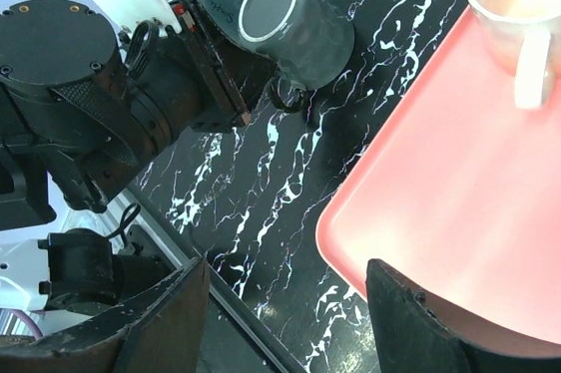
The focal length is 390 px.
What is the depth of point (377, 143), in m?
0.35
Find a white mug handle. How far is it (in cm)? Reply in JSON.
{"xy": [534, 80], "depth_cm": 22.1}
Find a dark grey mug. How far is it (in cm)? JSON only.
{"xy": [290, 25], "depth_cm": 33.8}
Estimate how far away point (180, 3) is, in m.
0.26
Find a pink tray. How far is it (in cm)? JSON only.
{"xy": [474, 192], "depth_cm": 30.3}
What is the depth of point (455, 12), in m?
0.34
